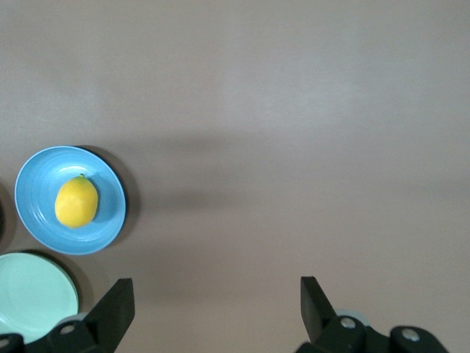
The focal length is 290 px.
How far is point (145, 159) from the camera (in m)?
0.508
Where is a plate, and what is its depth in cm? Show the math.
Location: (56, 165)
Opposite edges: (15, 200), (125, 200)
Span in the image = 125 - 15 = 110 px
Physical span ≈ 20.3 cm
Depth = focal length · physical span / span in the image = 290 · 20.3 / 110 = 53.5 cm
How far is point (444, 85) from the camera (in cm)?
45.8
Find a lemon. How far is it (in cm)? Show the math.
Location: (77, 196)
Opposite edges: (59, 220), (93, 186)
Span in the image = √((93 - 59)² + (220 - 186)²) = 48 px
Physical span ≈ 7.8 cm
Depth = focal length · physical span / span in the image = 290 · 7.8 / 48 = 47.1 cm
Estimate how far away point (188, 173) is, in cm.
50.9
